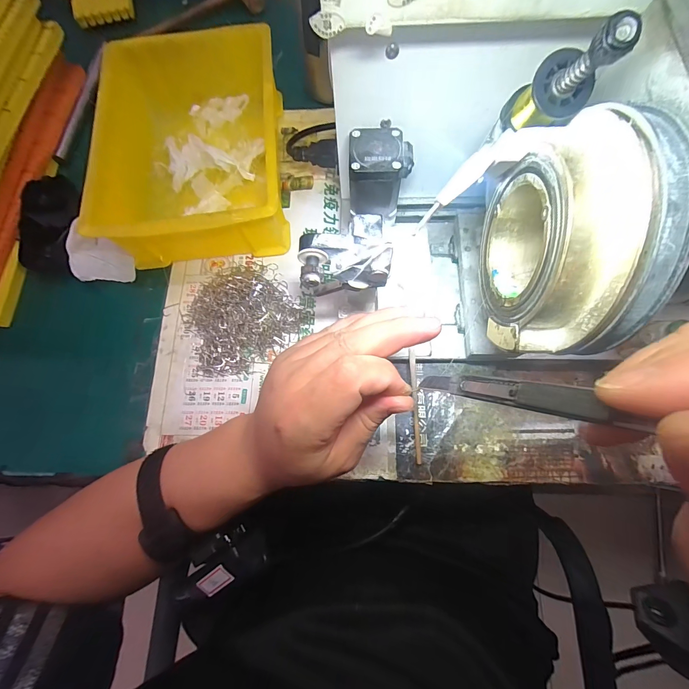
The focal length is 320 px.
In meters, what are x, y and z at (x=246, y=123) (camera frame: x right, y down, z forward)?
(-0.114, -0.254, 0.368)

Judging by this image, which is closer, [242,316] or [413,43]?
[413,43]

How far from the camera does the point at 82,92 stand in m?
0.41

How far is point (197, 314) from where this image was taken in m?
0.33

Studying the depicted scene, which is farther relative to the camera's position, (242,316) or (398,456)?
(242,316)

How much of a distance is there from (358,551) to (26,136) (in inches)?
24.42

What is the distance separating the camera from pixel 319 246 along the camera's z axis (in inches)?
7.81

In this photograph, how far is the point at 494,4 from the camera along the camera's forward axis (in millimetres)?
156

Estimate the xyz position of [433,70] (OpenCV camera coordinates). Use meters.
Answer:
(0.060, -0.186, 0.217)

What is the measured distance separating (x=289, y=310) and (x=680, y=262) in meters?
0.28

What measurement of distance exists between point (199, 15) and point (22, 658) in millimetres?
705

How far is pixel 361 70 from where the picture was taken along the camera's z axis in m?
0.22

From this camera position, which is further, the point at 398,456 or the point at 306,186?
the point at 306,186

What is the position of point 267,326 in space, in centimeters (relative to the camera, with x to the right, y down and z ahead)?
(-7.8, -1.7, 31.7)

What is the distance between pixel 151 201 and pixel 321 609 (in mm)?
430

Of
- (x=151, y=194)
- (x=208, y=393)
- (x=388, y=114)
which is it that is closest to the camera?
(x=388, y=114)

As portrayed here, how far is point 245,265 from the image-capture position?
0.35 m

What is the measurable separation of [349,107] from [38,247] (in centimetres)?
35.5

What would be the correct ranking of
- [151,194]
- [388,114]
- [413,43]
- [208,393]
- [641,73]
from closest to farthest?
[641,73]
[413,43]
[388,114]
[208,393]
[151,194]

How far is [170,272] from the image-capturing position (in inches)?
13.62

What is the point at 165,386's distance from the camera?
31.3cm

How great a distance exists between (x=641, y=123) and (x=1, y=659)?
0.43 meters

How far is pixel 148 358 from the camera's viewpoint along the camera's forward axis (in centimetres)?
32.2
